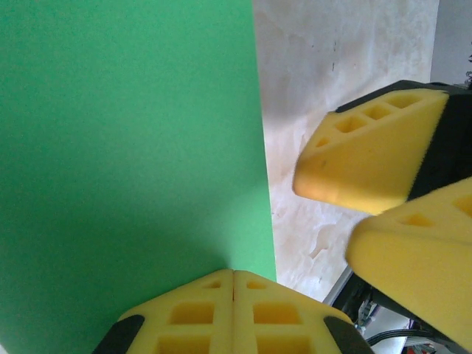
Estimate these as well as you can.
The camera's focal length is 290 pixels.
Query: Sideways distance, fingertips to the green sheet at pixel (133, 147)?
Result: Looks like 2.0cm left.
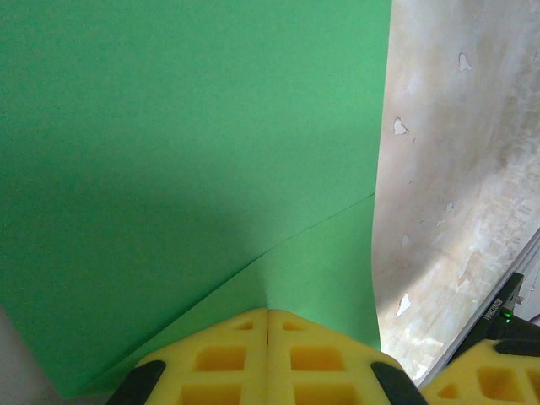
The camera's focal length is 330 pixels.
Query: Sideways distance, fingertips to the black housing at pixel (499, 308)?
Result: Looks like 24.6cm right.
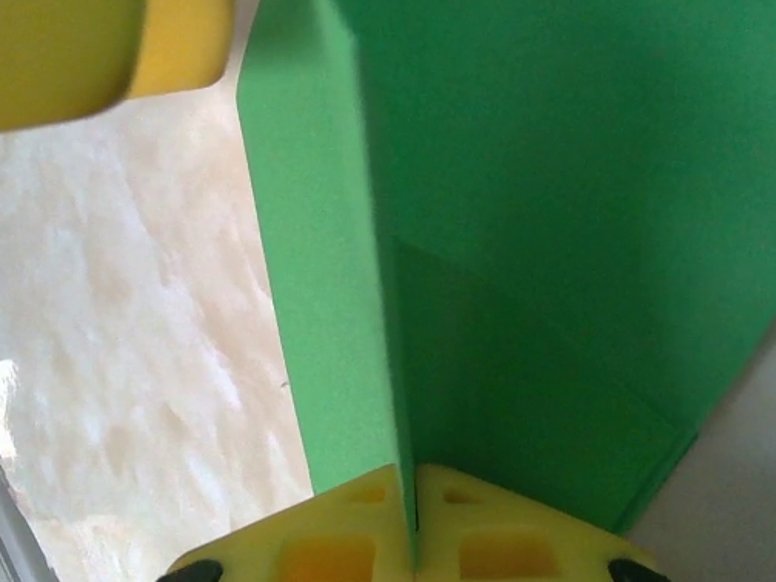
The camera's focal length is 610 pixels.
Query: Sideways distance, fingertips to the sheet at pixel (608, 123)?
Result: Looks like 2.4cm right.
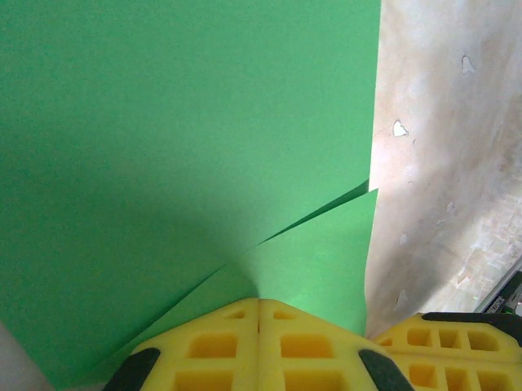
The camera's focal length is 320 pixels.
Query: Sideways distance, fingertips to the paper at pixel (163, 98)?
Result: Looks like 1.8cm left.
